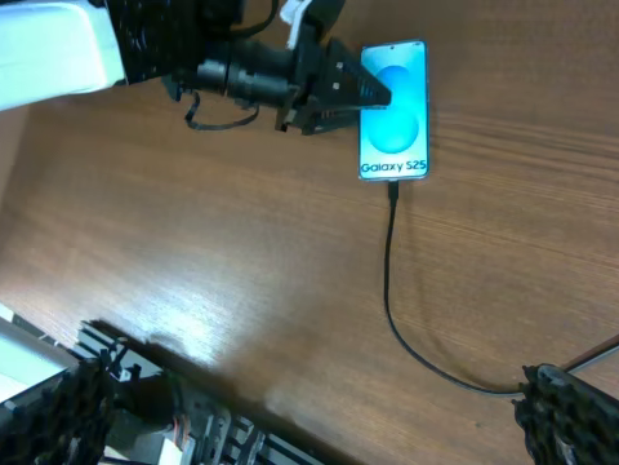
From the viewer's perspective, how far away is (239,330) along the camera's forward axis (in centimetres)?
49.4

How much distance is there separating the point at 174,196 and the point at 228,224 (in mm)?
107

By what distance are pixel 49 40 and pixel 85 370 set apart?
9.86 inches

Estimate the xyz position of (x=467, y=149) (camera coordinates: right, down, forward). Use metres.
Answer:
(0.152, -0.080, 0.400)

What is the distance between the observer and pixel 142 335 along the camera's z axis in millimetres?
568

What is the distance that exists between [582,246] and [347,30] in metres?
0.337

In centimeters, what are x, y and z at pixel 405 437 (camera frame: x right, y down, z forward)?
(9.0, 19.1, 38.8)

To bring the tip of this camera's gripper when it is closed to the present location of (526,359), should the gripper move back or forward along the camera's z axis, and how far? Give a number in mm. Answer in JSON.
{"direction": "forward", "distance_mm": 255}

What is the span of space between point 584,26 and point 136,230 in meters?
0.578

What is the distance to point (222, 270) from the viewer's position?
519 mm

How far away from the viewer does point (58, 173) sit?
72.0cm

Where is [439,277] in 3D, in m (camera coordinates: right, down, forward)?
(0.122, 0.042, 0.395)

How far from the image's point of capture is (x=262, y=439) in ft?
1.421

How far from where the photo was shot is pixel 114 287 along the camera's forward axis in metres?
0.609

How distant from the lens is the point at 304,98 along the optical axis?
0.374 meters

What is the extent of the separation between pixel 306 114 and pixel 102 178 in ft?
1.385

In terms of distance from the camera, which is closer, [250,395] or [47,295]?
[250,395]

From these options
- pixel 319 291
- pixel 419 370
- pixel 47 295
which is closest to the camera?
pixel 419 370

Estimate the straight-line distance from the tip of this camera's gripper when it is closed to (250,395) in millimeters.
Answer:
413

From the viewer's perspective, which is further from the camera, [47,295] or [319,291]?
[47,295]

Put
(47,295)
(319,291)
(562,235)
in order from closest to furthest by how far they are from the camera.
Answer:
(562,235) < (319,291) < (47,295)

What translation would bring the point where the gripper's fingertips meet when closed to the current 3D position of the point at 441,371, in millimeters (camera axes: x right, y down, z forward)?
(120, 92, 286)

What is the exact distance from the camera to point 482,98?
0.400m

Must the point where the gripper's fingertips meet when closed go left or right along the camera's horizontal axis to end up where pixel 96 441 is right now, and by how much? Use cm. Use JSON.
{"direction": "left", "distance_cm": 4.8}

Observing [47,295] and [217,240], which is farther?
[47,295]

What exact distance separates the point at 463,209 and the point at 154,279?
40.9 cm

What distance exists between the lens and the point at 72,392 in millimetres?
83
